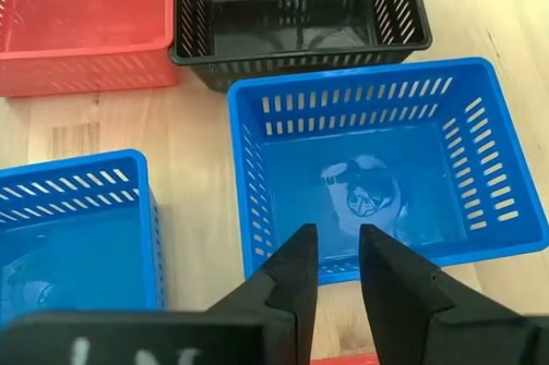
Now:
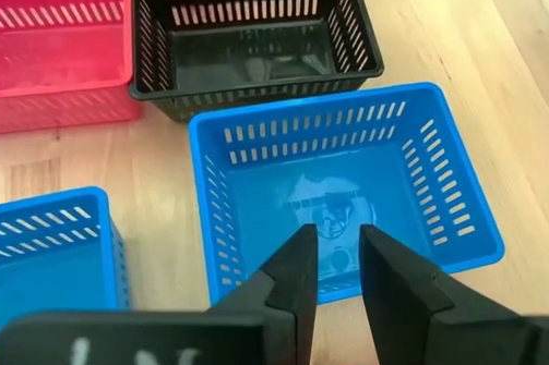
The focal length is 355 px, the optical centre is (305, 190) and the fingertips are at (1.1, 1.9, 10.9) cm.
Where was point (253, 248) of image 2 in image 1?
[284, 221]
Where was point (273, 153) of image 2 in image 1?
[309, 126]
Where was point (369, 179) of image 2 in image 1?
[406, 158]
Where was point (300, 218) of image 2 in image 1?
[333, 194]
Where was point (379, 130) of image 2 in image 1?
[421, 107]
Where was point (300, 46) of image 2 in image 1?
[341, 16]
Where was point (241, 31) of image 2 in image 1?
out of view
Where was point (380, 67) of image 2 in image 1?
[427, 39]
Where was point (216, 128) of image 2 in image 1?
[254, 96]
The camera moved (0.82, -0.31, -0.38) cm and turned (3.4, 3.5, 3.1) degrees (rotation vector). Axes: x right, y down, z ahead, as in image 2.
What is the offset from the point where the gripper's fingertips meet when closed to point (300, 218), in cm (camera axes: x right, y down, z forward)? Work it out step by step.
In image 1: (333, 194)
Lens distortion: small
With the camera's turn undone = (333, 194) rotated by (-3.4, -3.5, -3.1) degrees = (312, 214)
Disparity in x = 312 − 300 = 12 px
Pixels from centre = 312 − 305 = 7 px
Depth = (focal length × move right − pixels from centre × move ahead) / disparity = (355 × 0.82 − 7 × (-0.38)) / 12 = (291.1 − (-2.66)) / 12 = 293.76 / 12 = 24.5 cm
Right of the camera = (x − centre x) × depth / focal length = (300 − 305) × 24.5 / 355 = -0.3 cm
Down from the camera = (y − centre y) × depth / focal length = (218 − 190) × 24.5 / 355 = 1.9 cm
From the fingertips = (right, down, depth) − fingertips = (-0.3, 1.9, 24.5) − (1.1, 1.9, 10.9) = (-1.4, 0.0, 13.6) cm
If I closed now, would that point be between the fingertips? no
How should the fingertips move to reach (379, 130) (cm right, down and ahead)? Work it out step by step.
In image 1: (421, 107)
Lens distortion: small
With the camera's turn undone = (421, 107) rotated by (-3.4, -3.5, -3.1) degrees = (392, 125)
Disparity in x = 392 − 379 = 13 px
Pixels from centre = 392 − 305 = 87 px
Depth = (focal length × move right − pixels from centre × move ahead) / disparity = (355 × 0.82 − 87 × (-0.38)) / 13 = (291.1 − (-33.06)) / 13 = 324.16 / 13 = 24.9 cm
Right of the camera = (x − centre x) × depth / focal length = (379 − 305) × 24.9 / 355 = 5.2 cm
Down from the camera = (y − centre y) × depth / focal length = (130 − 190) × 24.9 / 355 = -4.2 cm
From the fingertips = (right, down, depth) − fingertips = (5.2, -4.2, 24.9) − (1.1, 1.9, 10.9) = (4.1, -6.1, 14.0) cm
If I closed now, would that point be between the fingertips? no
